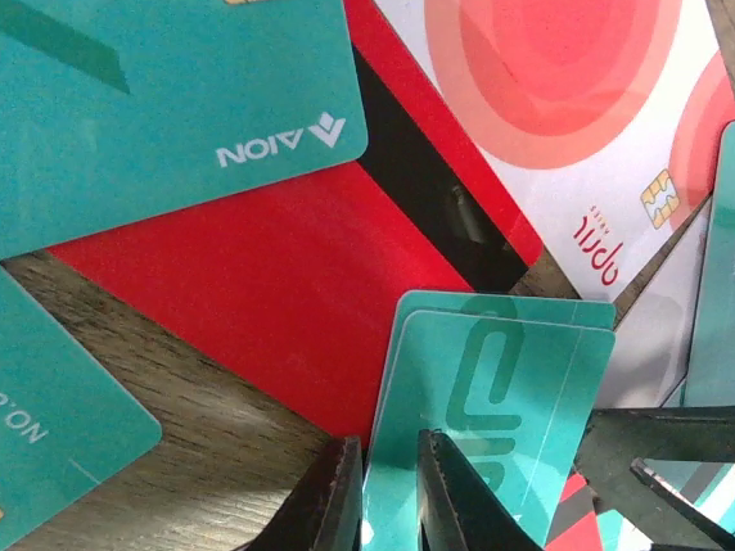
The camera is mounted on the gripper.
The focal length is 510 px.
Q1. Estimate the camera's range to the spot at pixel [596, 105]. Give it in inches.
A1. Estimated at 3.5 in.

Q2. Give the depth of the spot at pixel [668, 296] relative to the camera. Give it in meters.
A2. Maybe 0.115 m.

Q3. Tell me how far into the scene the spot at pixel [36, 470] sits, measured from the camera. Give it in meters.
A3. Depth: 0.072 m.

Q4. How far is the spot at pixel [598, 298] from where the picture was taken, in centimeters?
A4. Roughly 10.6 cm from the viewpoint.

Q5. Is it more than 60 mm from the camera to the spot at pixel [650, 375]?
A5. Yes

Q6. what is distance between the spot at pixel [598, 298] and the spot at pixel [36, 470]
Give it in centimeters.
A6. Looks like 10.4 cm.

